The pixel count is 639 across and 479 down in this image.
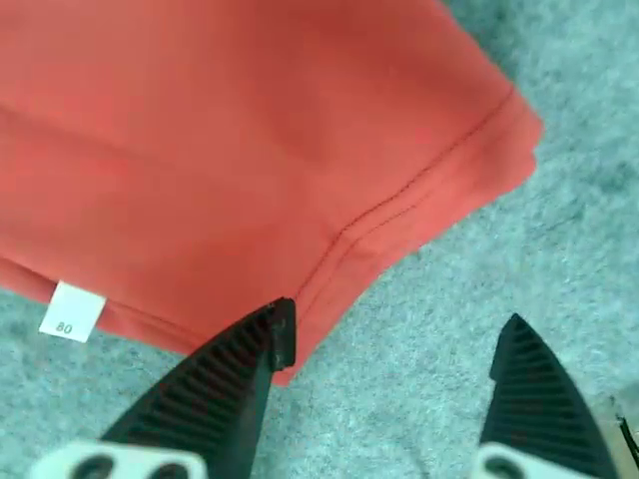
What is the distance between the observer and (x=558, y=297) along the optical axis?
0.670ft

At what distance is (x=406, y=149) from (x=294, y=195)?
0.049 m

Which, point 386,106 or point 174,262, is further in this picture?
point 174,262

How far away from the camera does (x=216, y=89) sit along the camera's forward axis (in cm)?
17.0

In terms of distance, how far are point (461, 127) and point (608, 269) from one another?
9.6 centimetres

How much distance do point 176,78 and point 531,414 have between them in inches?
6.19

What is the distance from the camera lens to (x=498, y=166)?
0.173m

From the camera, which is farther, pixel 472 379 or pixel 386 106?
pixel 472 379

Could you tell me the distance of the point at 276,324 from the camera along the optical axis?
0.390ft

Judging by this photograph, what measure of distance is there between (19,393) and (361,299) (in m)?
0.191

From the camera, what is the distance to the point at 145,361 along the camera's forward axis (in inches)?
8.93

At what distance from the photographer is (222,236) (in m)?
0.196

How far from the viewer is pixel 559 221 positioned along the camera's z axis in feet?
0.619

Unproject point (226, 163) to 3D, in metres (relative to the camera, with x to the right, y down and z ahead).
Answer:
(-0.042, -0.031, 0.182)

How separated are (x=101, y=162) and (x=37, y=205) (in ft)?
0.115

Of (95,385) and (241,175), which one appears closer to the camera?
(241,175)

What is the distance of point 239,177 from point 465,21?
0.334ft

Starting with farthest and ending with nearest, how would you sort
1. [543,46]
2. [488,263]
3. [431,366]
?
[431,366]
[488,263]
[543,46]

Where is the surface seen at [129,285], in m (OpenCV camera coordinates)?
(-0.092, 0.021, 0.208)

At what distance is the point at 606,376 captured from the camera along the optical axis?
222 millimetres

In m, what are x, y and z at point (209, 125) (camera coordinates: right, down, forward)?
(-0.047, -0.045, 0.176)

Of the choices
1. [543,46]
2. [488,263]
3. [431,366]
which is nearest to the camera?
[543,46]

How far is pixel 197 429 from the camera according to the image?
0.084 meters
